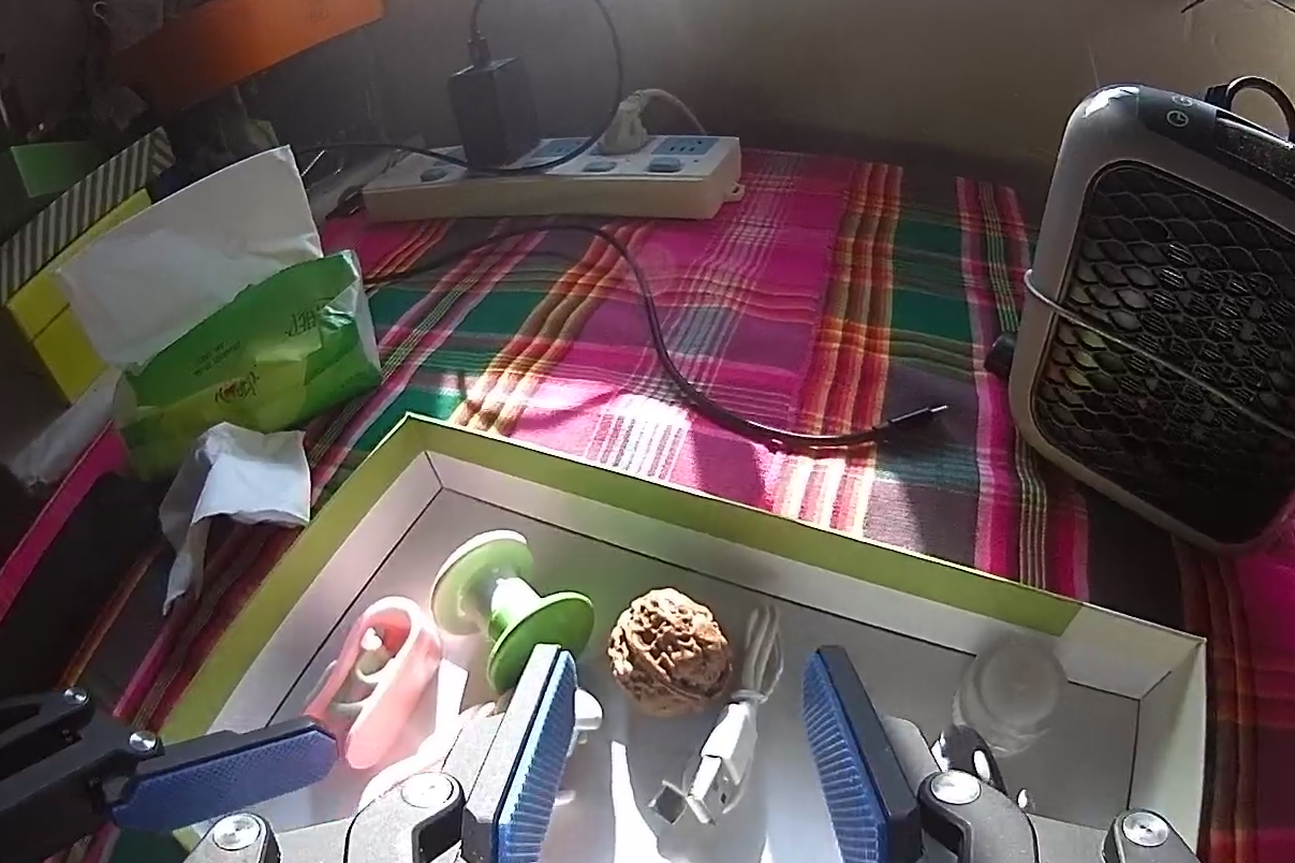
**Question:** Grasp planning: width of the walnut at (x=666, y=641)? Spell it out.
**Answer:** One inch.

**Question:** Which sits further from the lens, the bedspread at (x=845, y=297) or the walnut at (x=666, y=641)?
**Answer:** The bedspread.

